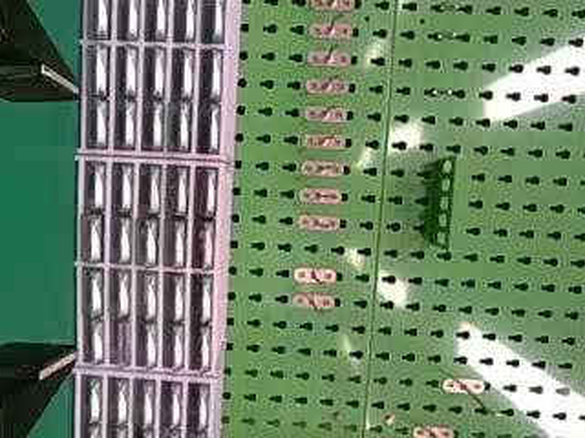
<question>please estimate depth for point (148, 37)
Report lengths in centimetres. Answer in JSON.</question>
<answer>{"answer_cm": 56}</answer>
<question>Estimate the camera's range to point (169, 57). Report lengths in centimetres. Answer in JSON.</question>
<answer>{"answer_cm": 56}</answer>
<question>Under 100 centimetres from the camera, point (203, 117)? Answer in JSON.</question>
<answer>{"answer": true}</answer>
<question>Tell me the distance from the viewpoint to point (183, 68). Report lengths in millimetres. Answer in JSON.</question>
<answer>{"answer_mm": 567}</answer>
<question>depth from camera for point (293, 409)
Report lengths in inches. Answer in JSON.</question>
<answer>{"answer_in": 30}</answer>
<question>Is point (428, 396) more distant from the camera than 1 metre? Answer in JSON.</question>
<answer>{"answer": false}</answer>
